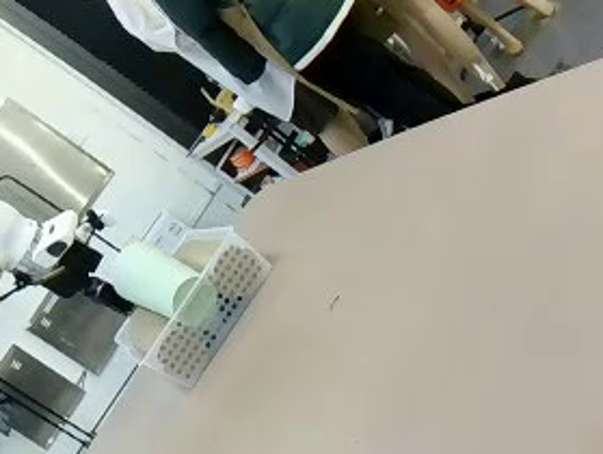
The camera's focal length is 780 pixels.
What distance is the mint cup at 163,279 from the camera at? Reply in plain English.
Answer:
Along the camera's viewing axis, the mint cup at 163,279 is 1.02 meters out.
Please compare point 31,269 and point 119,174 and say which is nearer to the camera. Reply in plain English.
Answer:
Point 31,269 and point 119,174 differ in depth, and the closer of them is point 31,269.
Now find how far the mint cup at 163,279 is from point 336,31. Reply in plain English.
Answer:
The 3D distance between point 336,31 and the mint cup at 163,279 comes to 1.33 meters.
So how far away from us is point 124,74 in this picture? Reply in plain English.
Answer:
Along the camera's viewing axis, point 124,74 is 4.59 meters out.
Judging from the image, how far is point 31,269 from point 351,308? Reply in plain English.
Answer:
Point 351,308 lies at a distance from point 31,269 of about 0.55 meters.
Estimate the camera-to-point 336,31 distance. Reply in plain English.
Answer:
Point 336,31 is at a depth of 2.16 meters.
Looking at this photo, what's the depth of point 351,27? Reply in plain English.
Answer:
Point 351,27 sits 2.34 meters from the camera.
